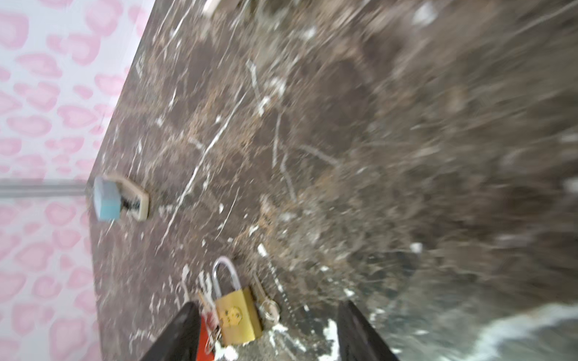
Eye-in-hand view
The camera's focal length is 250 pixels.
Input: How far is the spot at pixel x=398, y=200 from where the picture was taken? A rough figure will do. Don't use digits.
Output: Six inches.
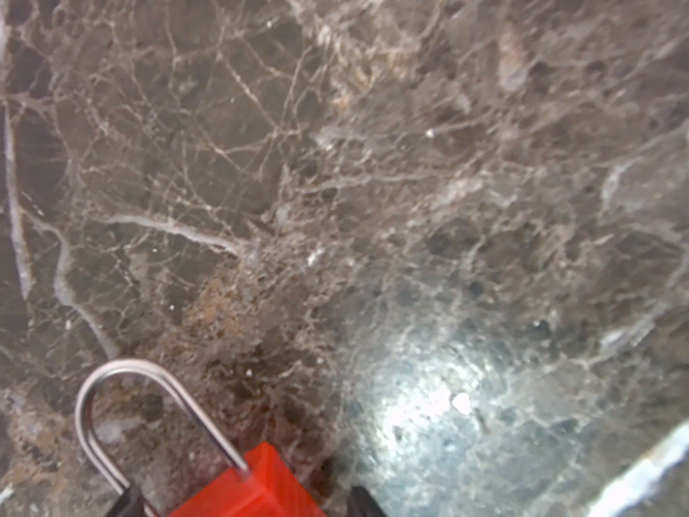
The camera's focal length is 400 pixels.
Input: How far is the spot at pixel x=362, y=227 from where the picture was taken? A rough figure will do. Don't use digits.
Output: Four inches.
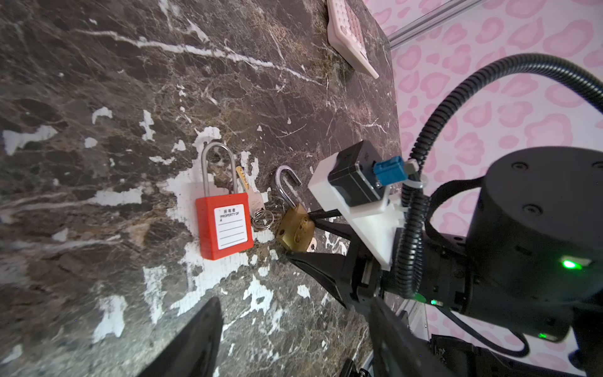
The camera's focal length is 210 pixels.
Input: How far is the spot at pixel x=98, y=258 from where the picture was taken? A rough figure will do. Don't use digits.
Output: Five inches.
